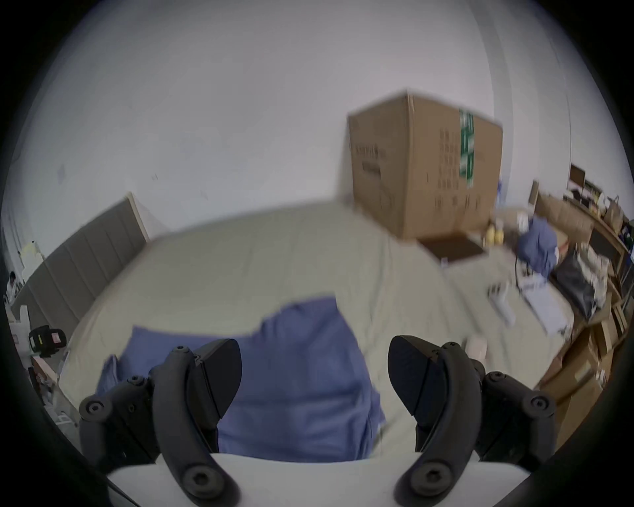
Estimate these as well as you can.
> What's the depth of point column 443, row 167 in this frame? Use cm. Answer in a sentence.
The distance from the camera to point column 443, row 167 is 49.5 cm.
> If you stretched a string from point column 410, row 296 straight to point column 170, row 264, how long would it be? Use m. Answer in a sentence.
From point column 410, row 296 to point column 170, row 264 it is 0.920 m.
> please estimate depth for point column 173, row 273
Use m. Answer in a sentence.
The range from the camera to point column 173, row 273 is 0.604 m.
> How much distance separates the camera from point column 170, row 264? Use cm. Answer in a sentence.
From the viewpoint of this photo, point column 170, row 264 is 66.7 cm away.
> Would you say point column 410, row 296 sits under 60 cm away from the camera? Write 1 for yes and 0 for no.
1
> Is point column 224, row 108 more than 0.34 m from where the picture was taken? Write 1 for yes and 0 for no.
1
